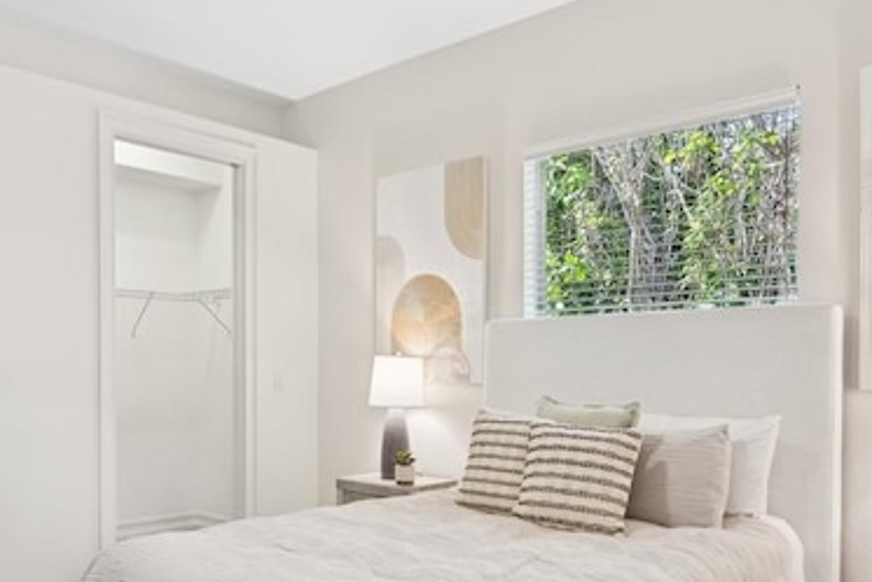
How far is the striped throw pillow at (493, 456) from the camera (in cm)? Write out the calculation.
Edge pixels: (504, 414), (482, 511)
Actual size: about 36.9 cm
Size in the image = sqrt((504 - 482)^2 + (511 - 414)^2) = 99 px
Focal length: about 780 px
Depth = focal length * actual size / size in the image = 780 * 36.9 / 99 = 290.7 cm
